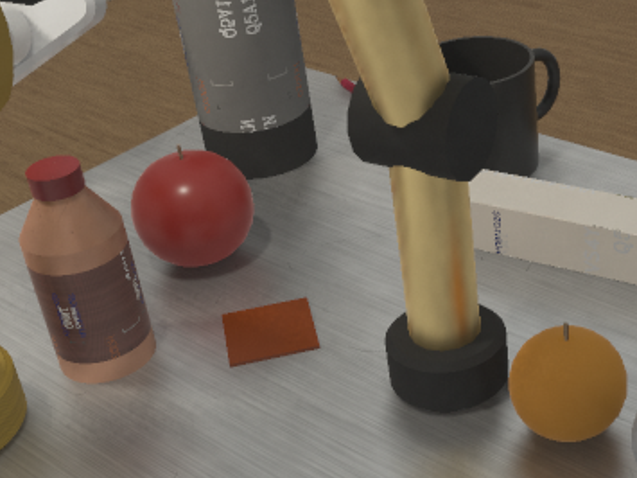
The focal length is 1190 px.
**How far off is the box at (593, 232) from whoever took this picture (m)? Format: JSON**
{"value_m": 0.734}

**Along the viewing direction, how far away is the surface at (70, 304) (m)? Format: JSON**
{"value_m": 0.701}

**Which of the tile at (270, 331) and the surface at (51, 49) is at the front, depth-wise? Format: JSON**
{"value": "tile at (270, 331)"}

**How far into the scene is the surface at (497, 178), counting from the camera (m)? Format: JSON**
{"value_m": 0.799}

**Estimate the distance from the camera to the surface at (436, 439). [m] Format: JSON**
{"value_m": 0.640}

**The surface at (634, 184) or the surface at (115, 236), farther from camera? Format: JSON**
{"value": "surface at (634, 184)"}

